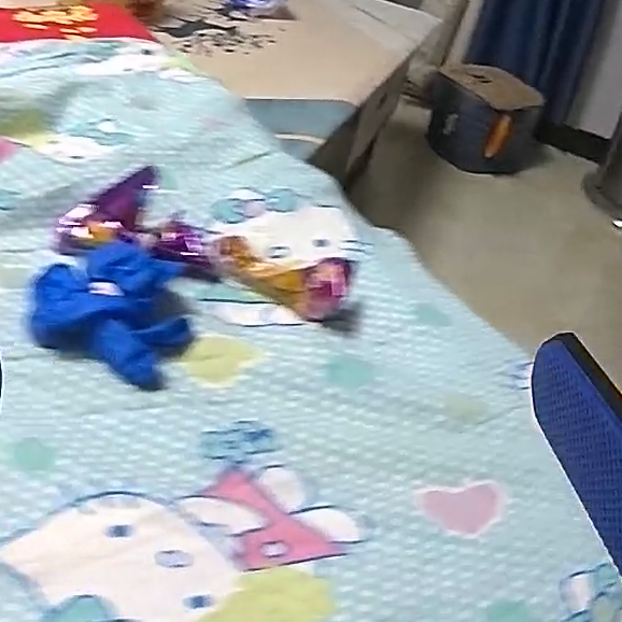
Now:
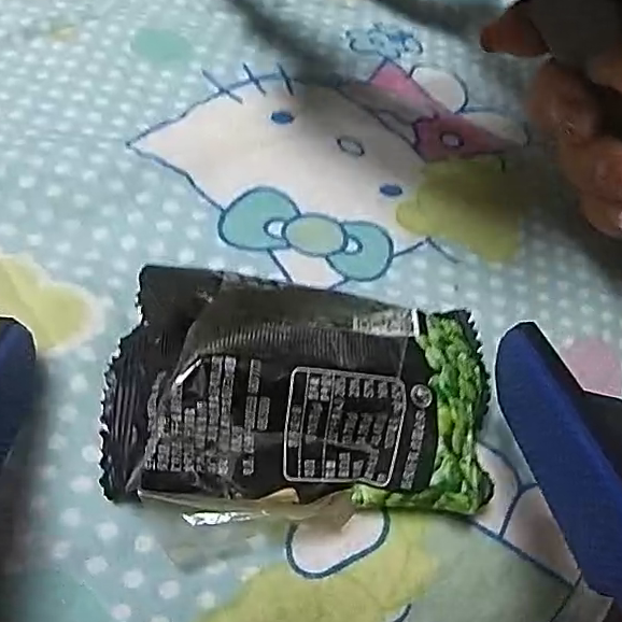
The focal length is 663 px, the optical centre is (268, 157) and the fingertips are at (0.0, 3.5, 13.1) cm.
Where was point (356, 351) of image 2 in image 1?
out of view
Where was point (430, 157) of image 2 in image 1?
[249, 566]
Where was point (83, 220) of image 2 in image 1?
out of view
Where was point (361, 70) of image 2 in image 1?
[207, 477]
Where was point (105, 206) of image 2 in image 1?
out of view
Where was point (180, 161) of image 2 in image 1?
[25, 569]
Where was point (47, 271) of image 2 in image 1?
out of view
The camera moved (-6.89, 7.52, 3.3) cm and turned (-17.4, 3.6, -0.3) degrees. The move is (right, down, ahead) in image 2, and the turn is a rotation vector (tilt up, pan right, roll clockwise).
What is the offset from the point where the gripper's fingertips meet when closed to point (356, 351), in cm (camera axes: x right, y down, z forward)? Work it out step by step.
Same point in image 1: out of view, so can't triangulate
Depth ≈ 12.0 cm
Right of the camera = (x - centre x) × depth / focal length = (356 - 268) × 12.0 / 663 = 1.6 cm
Down from the camera = (y - centre y) × depth / focal length = (351 - 157) × 12.0 / 663 = 3.5 cm
From the fingertips = (right, down, depth) - fingertips = (1.6, 3.5, 12.0) - (0.0, 3.5, 13.1) = (1.6, 0.0, -1.1) cm
Is that point where the fingertips would close? yes
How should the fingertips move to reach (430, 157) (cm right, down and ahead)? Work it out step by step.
Same point in image 1: (249, 566)
Lens distortion: large, but it has little effect on this depth
Without the rotation = (249, 566) rotated by (17.4, -3.6, 0.3) degrees = (210, 326)
Parallax in x = 210 - 430 = -220 px
Pixels from centre = 210 - 268 = -58 px
Depth = (focal length × move right - pixels from centre × move ahead) / parallax = (663 × (-6.89) - (-58) × 3.3) / (-220) = (-4568.07 - (-191.4)) / (-220) = -4376.67 / (-220) = 19.9 cm
Right of the camera = (x - centre x) × depth / focal length = (430 - 268) × 19.9 / 663 = 4.9 cm
Down from the camera = (y - centre y) × depth / focal length = (157 - 157) × 19.9 / 663 = 0.0 cm
From the fingertips = (right, down, depth) - fingertips = (4.9, 0.0, 19.9) - (0.0, 3.5, 13.1) = (4.9, -3.5, 6.8) cm
Is that point where the fingertips would close? no
